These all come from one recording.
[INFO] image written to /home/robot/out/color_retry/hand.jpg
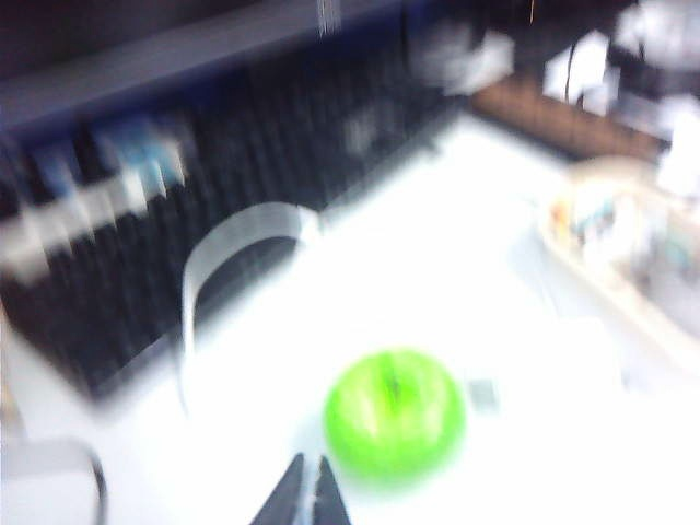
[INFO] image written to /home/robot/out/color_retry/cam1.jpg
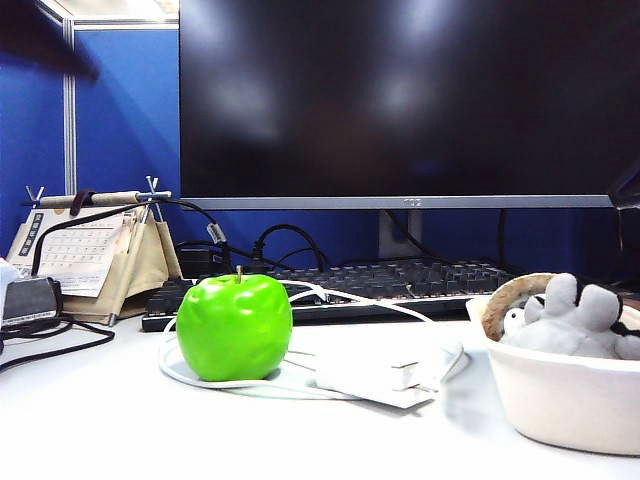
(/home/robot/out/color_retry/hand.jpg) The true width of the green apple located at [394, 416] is 7.1 cm.
